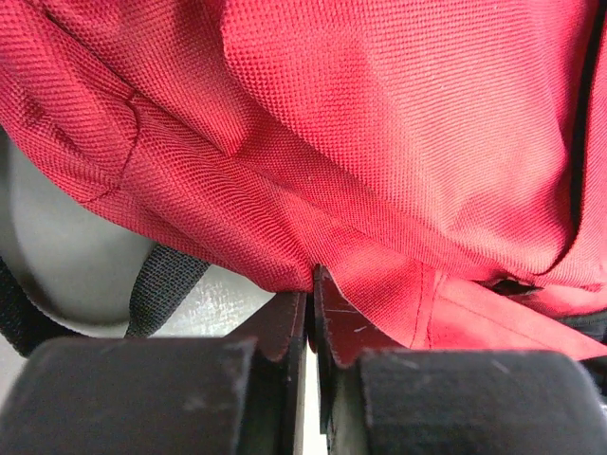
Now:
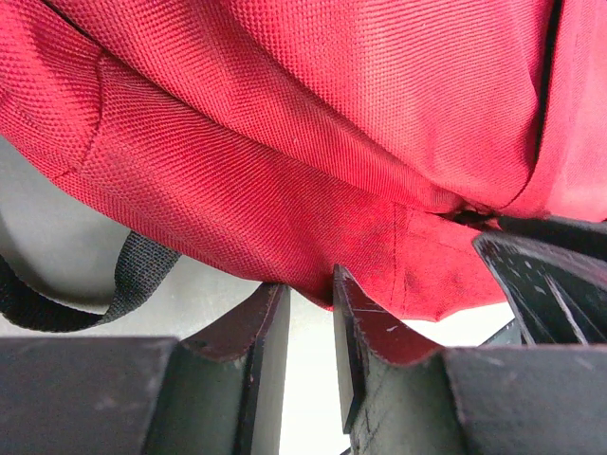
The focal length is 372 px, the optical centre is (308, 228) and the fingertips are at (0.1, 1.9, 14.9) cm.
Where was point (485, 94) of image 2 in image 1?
[511, 152]
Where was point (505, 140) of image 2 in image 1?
[535, 199]
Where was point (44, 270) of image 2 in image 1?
[53, 291]
